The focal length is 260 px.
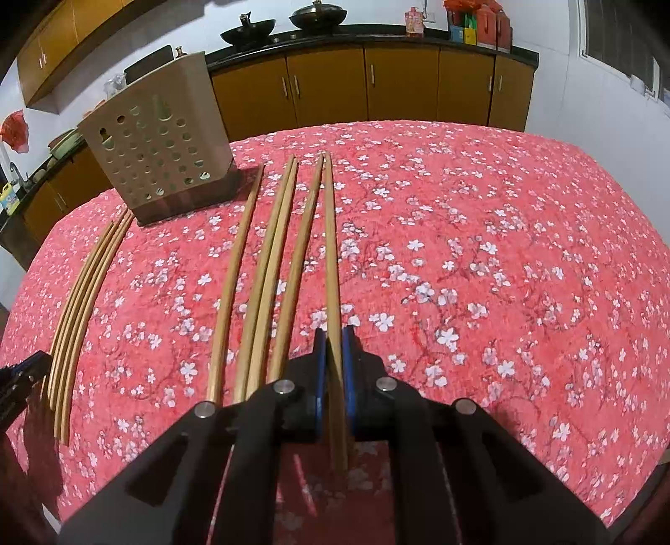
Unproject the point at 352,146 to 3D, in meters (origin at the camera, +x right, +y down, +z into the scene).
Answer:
(0.021, -0.144, 0.267)

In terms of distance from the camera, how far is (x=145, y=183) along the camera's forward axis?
19.0 centimetres

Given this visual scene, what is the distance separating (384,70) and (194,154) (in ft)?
4.170

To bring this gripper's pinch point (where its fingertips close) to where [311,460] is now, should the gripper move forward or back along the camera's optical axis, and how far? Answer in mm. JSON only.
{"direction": "back", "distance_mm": 36}

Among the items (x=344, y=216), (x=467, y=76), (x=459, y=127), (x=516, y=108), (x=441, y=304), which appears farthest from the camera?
(x=516, y=108)

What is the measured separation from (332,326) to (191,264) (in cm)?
12.1

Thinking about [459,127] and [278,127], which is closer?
[459,127]

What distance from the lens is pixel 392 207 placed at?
192 mm

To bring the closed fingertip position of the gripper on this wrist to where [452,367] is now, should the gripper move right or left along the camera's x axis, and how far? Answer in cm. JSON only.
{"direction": "right", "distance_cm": 5.8}

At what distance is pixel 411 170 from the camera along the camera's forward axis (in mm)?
226

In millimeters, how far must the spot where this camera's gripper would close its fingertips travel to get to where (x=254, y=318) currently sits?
49

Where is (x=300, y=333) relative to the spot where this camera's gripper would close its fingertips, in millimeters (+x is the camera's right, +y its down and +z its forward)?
(-19, -4, 6)

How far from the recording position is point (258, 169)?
252 millimetres

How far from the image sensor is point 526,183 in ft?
0.687

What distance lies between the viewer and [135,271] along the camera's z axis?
179mm

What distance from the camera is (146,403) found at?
0.362ft

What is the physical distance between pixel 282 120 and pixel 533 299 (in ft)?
4.454

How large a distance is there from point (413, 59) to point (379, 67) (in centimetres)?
19.7

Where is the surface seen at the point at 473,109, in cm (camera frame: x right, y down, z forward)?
(83.9, -98.7, 115.1)

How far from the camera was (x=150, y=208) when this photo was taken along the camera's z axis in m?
0.213

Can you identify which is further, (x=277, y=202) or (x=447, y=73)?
(x=447, y=73)

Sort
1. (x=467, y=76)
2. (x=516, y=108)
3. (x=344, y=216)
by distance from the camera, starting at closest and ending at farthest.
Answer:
1. (x=344, y=216)
2. (x=467, y=76)
3. (x=516, y=108)

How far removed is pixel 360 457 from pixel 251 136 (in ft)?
4.707

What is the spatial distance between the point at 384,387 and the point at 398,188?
17.9cm

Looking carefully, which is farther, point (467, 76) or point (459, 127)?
point (467, 76)

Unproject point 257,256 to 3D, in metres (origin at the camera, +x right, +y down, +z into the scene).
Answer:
(-0.053, -0.012, 0.174)

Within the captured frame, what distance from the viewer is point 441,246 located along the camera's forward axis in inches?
6.40
